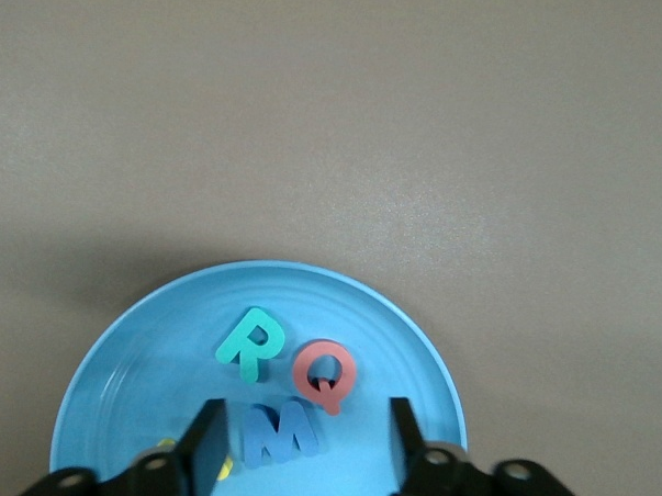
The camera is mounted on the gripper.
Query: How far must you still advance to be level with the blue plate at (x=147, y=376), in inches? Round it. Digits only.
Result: 2
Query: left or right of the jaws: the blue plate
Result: left
